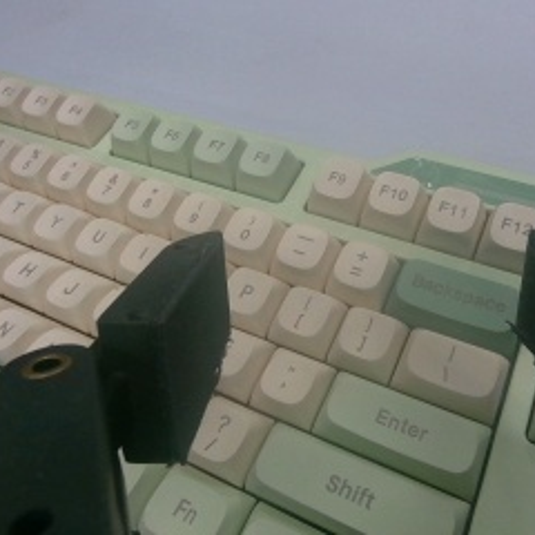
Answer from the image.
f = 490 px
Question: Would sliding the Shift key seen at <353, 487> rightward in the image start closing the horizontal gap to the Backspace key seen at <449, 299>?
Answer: yes

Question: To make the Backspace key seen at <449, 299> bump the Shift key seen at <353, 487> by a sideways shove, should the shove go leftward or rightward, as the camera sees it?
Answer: leftward

